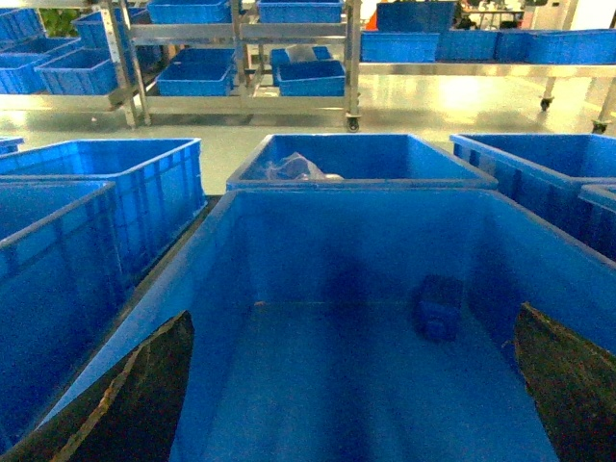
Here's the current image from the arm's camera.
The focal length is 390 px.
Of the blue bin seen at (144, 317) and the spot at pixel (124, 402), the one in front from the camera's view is the spot at pixel (124, 402).
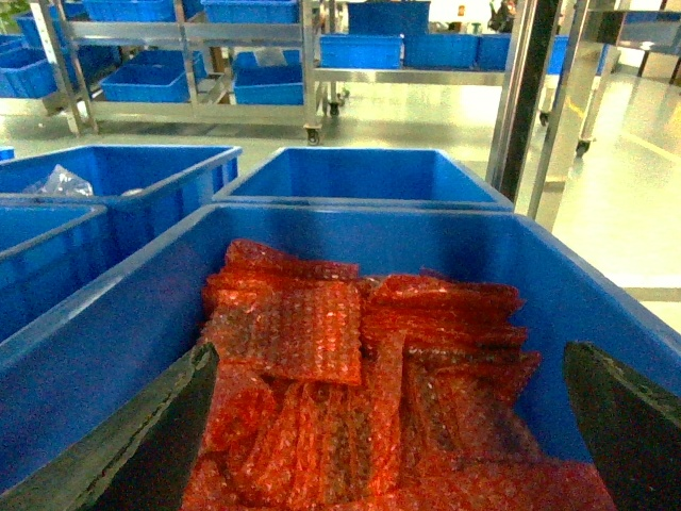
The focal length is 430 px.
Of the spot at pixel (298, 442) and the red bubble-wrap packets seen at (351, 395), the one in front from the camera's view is the spot at pixel (298, 442).
